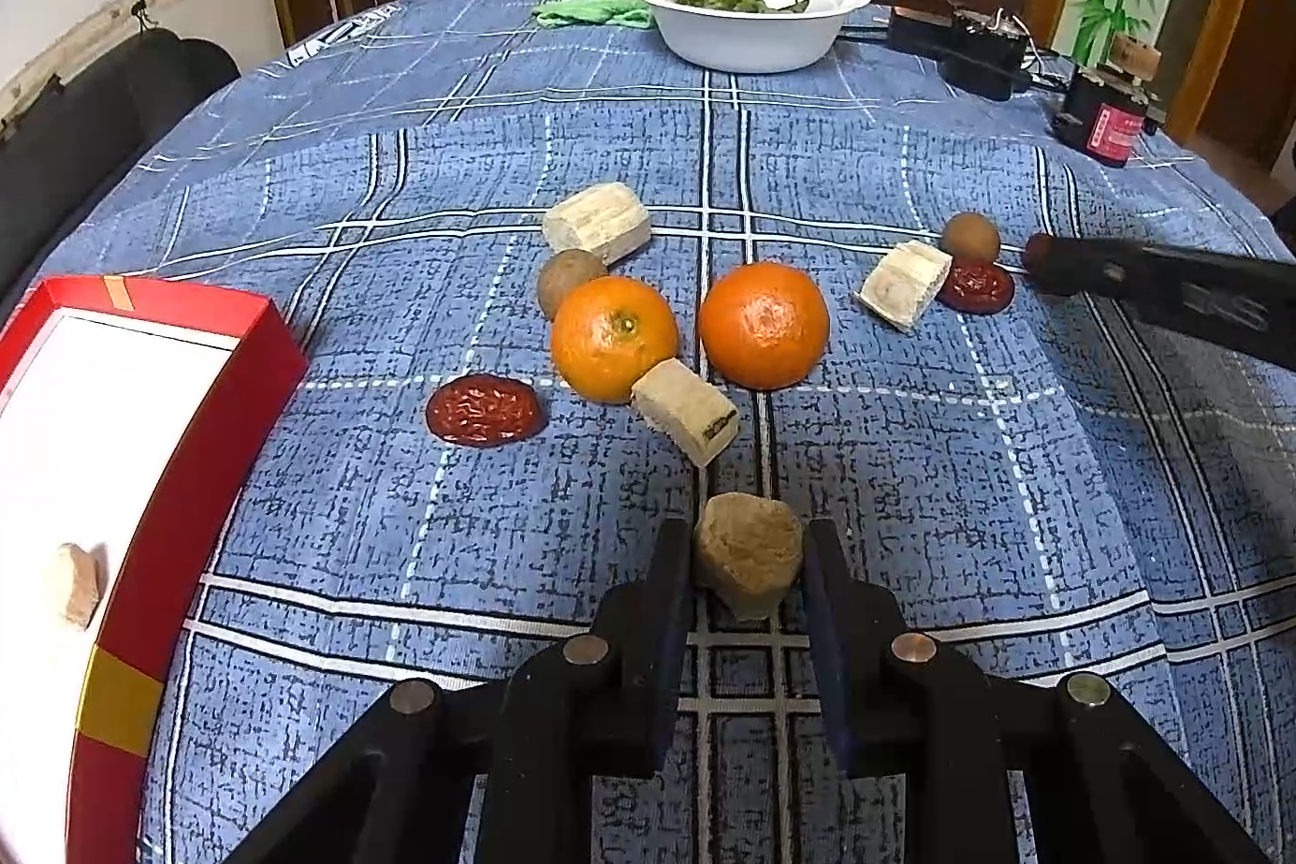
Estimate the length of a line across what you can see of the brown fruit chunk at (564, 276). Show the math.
Physical size ≈ 2.1 cm
Opposite edges: (538, 300), (591, 252)
Size in the image = √((591 - 538)² + (300 - 252)²) = 72 px
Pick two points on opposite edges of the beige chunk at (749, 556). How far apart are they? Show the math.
Physical size ≈ 2.6 cm
Opposite edges: (749, 494), (749, 620)
Size in the image = 620 - 494 = 126 px
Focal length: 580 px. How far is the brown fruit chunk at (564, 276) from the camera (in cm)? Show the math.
Distance = focal length · physical size / size in the image = 580 · 2.1 / 72 = 16.9 cm
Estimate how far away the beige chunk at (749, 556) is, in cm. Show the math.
Distance = focal length · physical size / size in the image = 580 · 2.6 / 126 = 12.0 cm
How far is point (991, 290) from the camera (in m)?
0.18
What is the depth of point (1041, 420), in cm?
15.9
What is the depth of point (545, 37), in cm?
35.0
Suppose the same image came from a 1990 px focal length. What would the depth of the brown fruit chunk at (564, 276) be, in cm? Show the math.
Distance = focal length · physical size / size in the image = 1990 · 2.1 / 72 = 58.0 cm
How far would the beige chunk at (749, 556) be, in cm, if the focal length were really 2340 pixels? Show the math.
Distance = focal length · physical size / size in the image = 2340 · 2.6 / 126 = 48.3 cm
